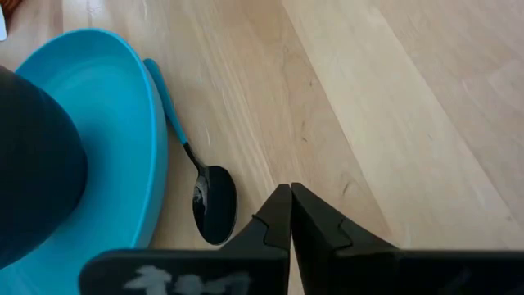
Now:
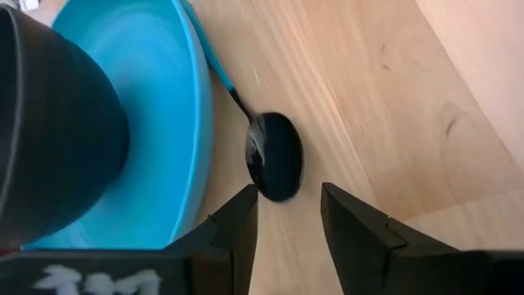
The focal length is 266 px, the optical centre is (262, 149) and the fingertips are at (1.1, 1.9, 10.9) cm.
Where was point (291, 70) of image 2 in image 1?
[235, 134]
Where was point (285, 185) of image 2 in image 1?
[221, 231]
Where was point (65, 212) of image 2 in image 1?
[14, 248]
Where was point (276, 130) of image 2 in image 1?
[218, 182]
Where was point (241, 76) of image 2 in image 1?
[195, 133]
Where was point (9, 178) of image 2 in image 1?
out of view
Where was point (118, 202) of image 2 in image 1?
[66, 242]
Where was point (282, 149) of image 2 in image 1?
[222, 199]
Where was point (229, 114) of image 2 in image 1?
[181, 164]
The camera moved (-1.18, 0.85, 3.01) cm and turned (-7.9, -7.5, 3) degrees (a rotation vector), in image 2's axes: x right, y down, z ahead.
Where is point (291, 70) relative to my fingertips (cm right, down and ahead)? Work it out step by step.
In image 1: (235, 134)
Lens distortion: small
Corrected for the turn = (235, 134) rotated by (7.9, 7.5, -3) degrees = (268, 97)
Disparity in y = 97 − 70 = 27 px
Pixels from centre = 97 − 149 = -52 px
Depth = (focal length × move down − pixels from centre × move ahead) ÷ disparity = (266 × 0.85 − (-52) × 3.01) ÷ 27 = (226.1 − (-156.52)) ÷ 27 = 382.62 ÷ 27 = 14.2 cm
Right of the camera = (x − centre x) × depth ÷ focal length = (291 − 262) × 14.2 ÷ 266 = 1.5 cm
Down from the camera = (y − centre y) × depth ÷ focal length = (70 − 149) × 14.2 ÷ 266 = -4.2 cm
Offset = (right, down, depth) − fingertips = (1.5, -4.2, 14.2) − (1.1, 1.9, 10.9) = (0.4, -6.1, 3.3) cm
Between the fingers? no
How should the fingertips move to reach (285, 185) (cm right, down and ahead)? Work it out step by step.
In image 1: (221, 231)
Lens distortion: small
Corrected for the turn = (221, 231) rotated by (7.9, 7.5, -3) degrees = (260, 193)
Disparity in x = 260 − 285 = -25 px
Pixels from centre = 260 − 262 = -2 px
Depth = (focal length × move right − pixels from centre × move ahead) ÷ disparity = (266 × (-1.18) − (-2) × 3.01) ÷ (-25) = (-313.88 − (-6.02)) ÷ (-25) = -307.86 ÷ (-25) = 12.3 cm
Right of the camera = (x − centre x) × depth ÷ focal length = (285 − 262) × 12.3 ÷ 266 = 1.1 cm
Down from the camera = (y − centre y) × depth ÷ focal length = (185 − 149) × 12.3 ÷ 266 = 1.7 cm
Offset = (right, down, depth) − fingertips = (1.1, 1.7, 12.3) − (1.1, 1.9, 10.9) = (0.0, -0.2, 1.4) cm
Between the fingers? maybe
